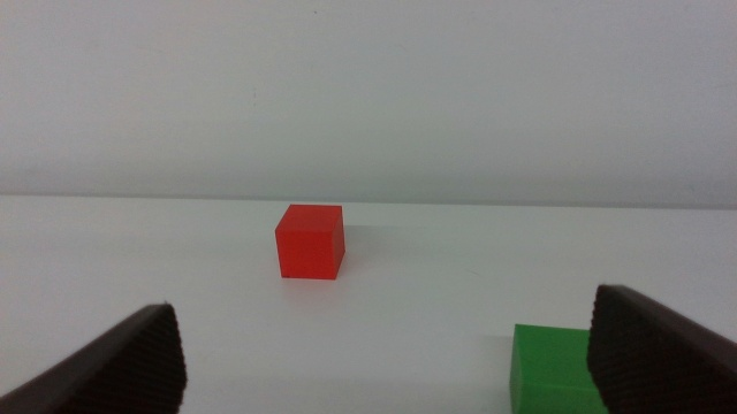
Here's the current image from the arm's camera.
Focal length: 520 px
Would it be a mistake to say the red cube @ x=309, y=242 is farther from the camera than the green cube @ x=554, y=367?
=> no
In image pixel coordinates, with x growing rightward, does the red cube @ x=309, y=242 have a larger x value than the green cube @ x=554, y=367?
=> no
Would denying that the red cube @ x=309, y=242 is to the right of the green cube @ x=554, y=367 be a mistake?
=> no
